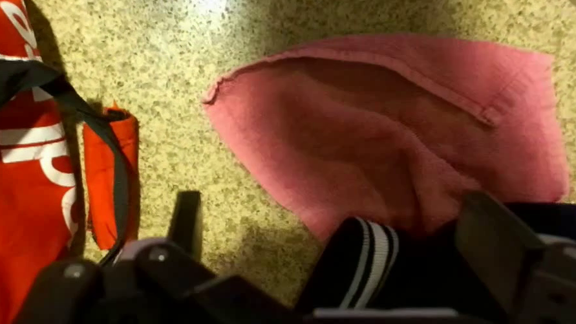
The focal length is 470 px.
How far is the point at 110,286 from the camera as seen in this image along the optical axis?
0.107 m

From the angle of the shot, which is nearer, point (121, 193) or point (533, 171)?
point (121, 193)

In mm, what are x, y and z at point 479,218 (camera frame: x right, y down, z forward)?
(59, 17, 153)

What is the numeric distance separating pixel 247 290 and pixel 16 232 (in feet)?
0.873

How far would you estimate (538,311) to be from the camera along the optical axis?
0.094m

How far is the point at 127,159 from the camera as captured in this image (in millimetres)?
353

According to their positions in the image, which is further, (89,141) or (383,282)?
(383,282)

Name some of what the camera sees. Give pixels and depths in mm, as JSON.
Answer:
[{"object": "pink cloth", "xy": [389, 133], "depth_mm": 362}]

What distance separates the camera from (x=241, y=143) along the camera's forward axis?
37.1cm

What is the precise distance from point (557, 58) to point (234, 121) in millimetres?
251

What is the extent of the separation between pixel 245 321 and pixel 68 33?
33.7 centimetres

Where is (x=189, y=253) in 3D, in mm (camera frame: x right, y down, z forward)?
(-26, 24, 124)

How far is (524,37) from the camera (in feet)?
1.240

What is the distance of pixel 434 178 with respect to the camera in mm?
368

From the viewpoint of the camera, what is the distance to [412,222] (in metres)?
0.384

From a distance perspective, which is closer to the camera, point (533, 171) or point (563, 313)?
point (563, 313)

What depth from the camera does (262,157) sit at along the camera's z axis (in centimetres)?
37.2

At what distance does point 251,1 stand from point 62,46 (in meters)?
0.151
